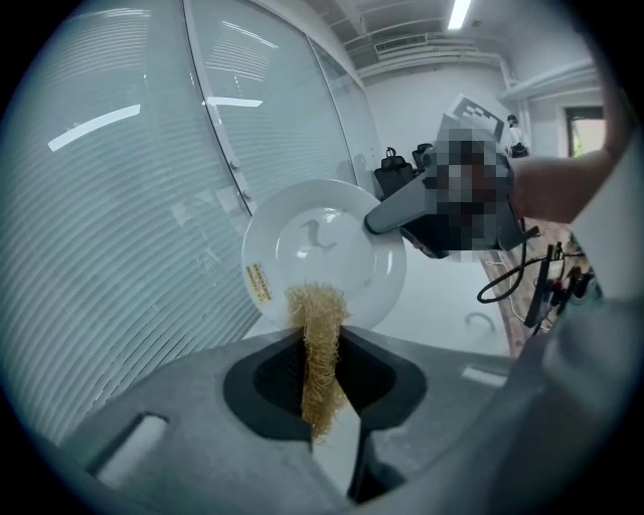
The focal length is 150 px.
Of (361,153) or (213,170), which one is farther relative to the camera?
(361,153)

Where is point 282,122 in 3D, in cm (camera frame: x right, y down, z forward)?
(-17.6, -56.6, 52.4)

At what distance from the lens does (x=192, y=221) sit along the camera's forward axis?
12.11 inches

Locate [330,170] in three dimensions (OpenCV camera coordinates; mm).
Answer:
(47, -515, 878)

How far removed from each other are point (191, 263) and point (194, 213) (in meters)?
0.125

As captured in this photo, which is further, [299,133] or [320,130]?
[320,130]

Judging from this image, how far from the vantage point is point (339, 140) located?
3.286 feet

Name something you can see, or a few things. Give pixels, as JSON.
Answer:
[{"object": "yellow sticker", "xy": [261, 283]}, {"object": "scrubber", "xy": [319, 351]}]

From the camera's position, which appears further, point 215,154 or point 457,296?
point 215,154

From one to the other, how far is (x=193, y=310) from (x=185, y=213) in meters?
0.243

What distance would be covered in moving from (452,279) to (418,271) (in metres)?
0.095

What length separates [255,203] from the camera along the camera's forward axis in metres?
0.445

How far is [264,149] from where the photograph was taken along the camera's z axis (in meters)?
0.466

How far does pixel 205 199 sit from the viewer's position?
1.087 ft

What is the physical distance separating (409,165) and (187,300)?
7.805ft

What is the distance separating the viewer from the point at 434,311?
27.4 centimetres

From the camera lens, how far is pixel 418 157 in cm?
229.5

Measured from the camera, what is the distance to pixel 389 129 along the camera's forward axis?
235.2 centimetres
